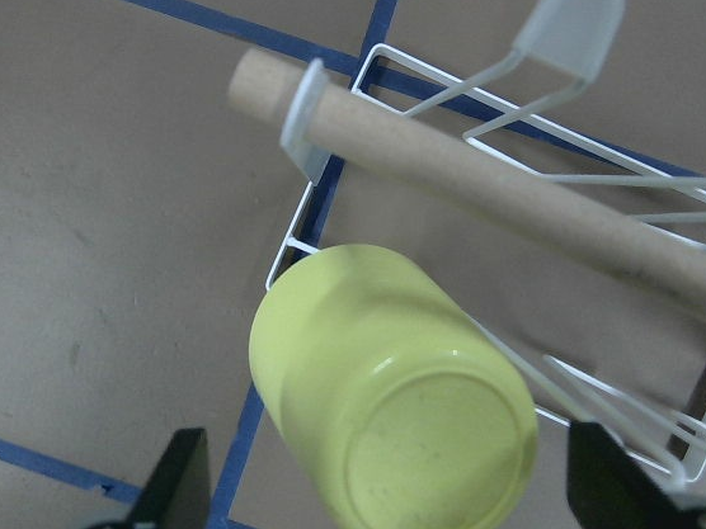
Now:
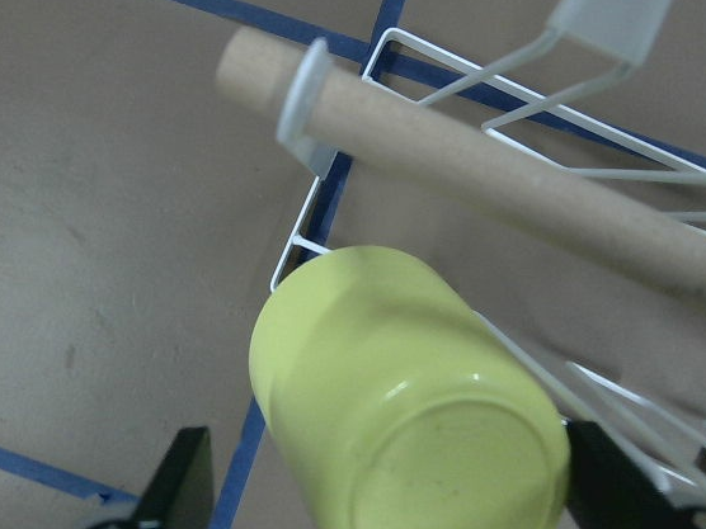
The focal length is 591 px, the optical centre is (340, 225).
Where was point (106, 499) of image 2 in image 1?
[108, 490]
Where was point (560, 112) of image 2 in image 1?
[534, 121]
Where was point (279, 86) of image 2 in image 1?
[283, 99]
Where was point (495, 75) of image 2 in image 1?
[474, 87]
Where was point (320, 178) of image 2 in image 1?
[313, 183]
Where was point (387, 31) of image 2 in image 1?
[375, 46]
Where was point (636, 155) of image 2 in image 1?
[606, 162]
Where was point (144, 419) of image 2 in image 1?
[145, 412]
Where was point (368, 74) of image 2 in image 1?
[358, 86]
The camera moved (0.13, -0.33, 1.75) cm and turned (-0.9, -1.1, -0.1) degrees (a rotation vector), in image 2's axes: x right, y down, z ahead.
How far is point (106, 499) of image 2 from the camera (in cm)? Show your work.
In image 1: (108, 490)
Lens distortion: small
Without the rotation = (108, 490) rotated by (0.9, 1.1, 0.1) degrees = (122, 477)
Shift in y = 477 − 499 = -22 px
Pixels from centre = 477 − 225 = 252 px
Depth = (focal length × move down − pixels from centre × move ahead) ÷ shift = (591 × (-0.33) − 252 × 1.75) ÷ (-22) = (-195.03 − 441) ÷ (-22) = -636.03 ÷ (-22) = 28.9 cm
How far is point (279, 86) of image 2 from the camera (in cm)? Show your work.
In image 1: (283, 99)
Lens distortion: small
Without the rotation = (283, 99) rotated by (0.9, 1.1, 0.1) degrees = (294, 89)
Shift in x = 294 − 279 = 15 px
Pixels from centre = 294 − 340 = -46 px
Depth = (focal length × move right − pixels from centre × move ahead) ÷ shift = (591 × 0.13 − (-46) × 1.75) ÷ 15 = (76.83 − (-80.5)) ÷ 15 = 157.33 ÷ 15 = 10.5 cm
